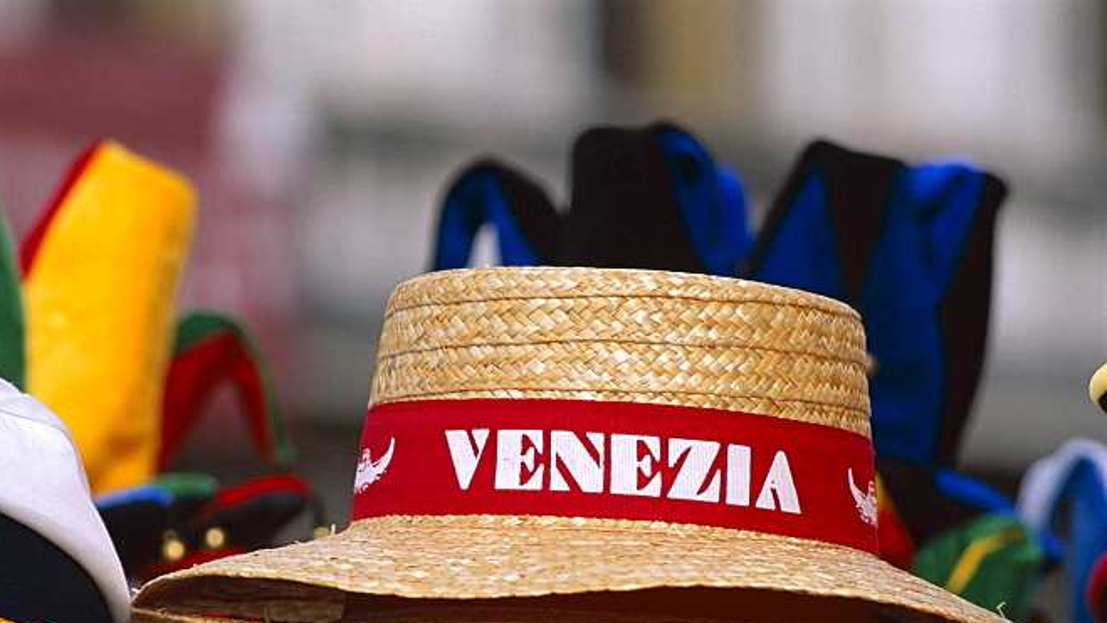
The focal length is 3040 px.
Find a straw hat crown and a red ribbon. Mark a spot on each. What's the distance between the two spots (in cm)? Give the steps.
Straw hat crown: pixel (625, 341), depth ≈ 108.1 cm
Red ribbon: pixel (620, 469), depth ≈ 107.3 cm
Gap across the image ≈ 4.6 cm
Depth gap = 108.1 - 107.3 = 0.8 cm
Total distance = √(gap across the image² + depth gap²) = √(4.6² + 0.8²) = 4.7 cm
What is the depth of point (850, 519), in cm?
110.1
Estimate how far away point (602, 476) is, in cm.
107.4
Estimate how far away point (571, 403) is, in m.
1.08
